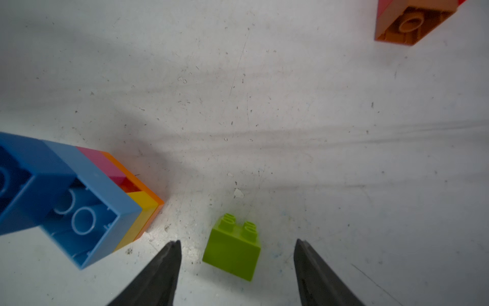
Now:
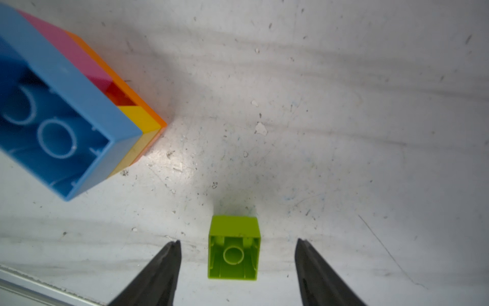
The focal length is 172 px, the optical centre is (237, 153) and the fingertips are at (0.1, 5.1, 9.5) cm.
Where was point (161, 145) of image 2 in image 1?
[160, 221]
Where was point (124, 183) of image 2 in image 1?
[128, 261]
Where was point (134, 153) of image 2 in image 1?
[137, 228]
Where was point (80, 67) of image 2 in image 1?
[105, 172]
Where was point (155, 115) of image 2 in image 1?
[155, 196]
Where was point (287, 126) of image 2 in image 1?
[259, 188]
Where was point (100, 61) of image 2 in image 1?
[119, 165]
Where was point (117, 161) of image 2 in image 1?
[122, 234]
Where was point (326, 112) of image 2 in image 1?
[287, 171]
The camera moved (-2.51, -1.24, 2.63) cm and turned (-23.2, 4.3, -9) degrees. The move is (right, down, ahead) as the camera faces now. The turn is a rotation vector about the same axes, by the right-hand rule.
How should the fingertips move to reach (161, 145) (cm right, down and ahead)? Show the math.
Match in image 1: (160, 221)
Lens distortion: small
With the camera's turn undone = (160, 221) rotated by (23.2, -4.3, 9) degrees = (145, 136)
Parallax in x = 145 - 161 = -16 px
Pixels from centre = 145 - 237 = -92 px
Depth = (focal length * move right - pixels from centre * move ahead) / parallax = (172 * (-2.51) - (-92) * 2.63) / (-16) = (-431.72 - (-241.96)) / (-16) = -189.76 / (-16) = 11.9 cm
Right of the camera = (x - centre x) * depth / focal length = (161 - 237) * 11.9 / 172 = -5.3 cm
Down from the camera = (y - centre y) * depth / focal length = (145 - 153) * 11.9 / 172 = -0.6 cm
From the fingertips = (right, down, depth) - fingertips = (-5.3, -0.6, 11.9) - (0.1, 5.1, 9.5) = (-5.4, -5.7, 2.4) cm
Between the fingers? no
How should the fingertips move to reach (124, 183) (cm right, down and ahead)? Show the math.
Match in image 1: (128, 261)
Lens distortion: small, but non-square pixels can throw off triangulation
Depth: about 11.8 cm
Right of the camera: about -7.8 cm
Down from the camera: about 1.9 cm
From the fingertips = (right, down, depth) - fingertips = (-7.8, 1.9, 11.8) - (0.1, 5.1, 9.5) = (-7.9, -3.2, 2.3) cm
Between the fingers? no
